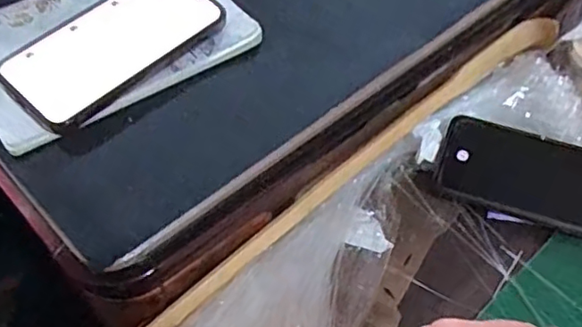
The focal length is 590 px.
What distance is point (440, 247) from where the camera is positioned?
48.0 centimetres

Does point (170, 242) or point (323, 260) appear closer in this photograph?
point (170, 242)

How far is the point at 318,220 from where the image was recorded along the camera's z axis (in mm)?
474

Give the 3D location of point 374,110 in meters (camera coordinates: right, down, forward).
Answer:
(0.064, -0.039, 0.469)

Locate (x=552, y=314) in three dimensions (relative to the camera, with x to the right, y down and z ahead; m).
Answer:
(0.198, 0.116, 0.442)

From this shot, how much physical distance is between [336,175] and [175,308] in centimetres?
16.6

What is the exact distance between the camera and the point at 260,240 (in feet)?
1.456

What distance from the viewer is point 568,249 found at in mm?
480

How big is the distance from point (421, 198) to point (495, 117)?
10.2cm

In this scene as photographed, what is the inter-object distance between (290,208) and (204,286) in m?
0.090

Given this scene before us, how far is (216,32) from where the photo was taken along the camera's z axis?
1.513 ft

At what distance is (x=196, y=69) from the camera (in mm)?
446

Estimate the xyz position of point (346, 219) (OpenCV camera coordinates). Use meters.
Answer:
(0.045, 0.048, 0.482)

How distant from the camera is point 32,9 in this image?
0.466m

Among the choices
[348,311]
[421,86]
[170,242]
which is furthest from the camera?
[421,86]

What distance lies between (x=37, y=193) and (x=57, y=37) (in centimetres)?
12.8

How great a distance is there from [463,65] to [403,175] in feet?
0.354

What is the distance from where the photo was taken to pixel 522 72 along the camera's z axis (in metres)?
0.545

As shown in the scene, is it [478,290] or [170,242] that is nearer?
[170,242]

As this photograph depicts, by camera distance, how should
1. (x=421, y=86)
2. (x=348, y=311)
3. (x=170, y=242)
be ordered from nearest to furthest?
(x=170, y=242) → (x=348, y=311) → (x=421, y=86)

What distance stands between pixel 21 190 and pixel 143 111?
0.324 feet

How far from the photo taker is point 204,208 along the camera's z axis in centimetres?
38.6
